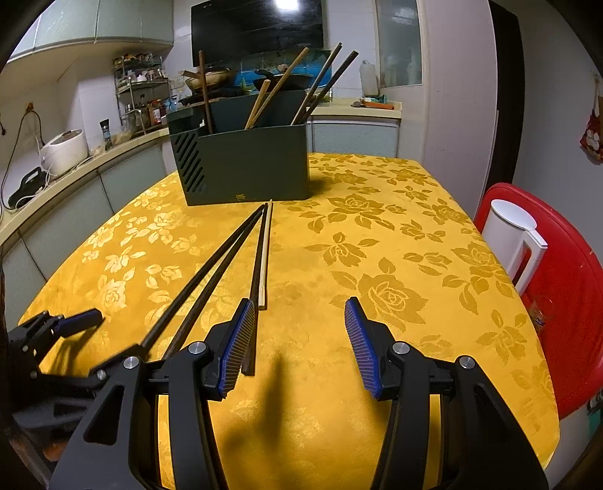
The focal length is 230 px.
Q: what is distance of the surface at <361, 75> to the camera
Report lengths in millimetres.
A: The surface at <361, 75> sits about 1098 mm away.
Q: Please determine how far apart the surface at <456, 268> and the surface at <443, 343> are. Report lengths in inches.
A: ~3.9 in
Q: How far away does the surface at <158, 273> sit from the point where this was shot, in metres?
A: It's roughly 0.226 m from the lens.
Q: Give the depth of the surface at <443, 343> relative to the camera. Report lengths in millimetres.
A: Looks like 143 mm.
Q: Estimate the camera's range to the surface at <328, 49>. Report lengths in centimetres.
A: Somewhere near 106.1 cm.
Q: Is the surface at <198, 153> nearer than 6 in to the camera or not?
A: No.
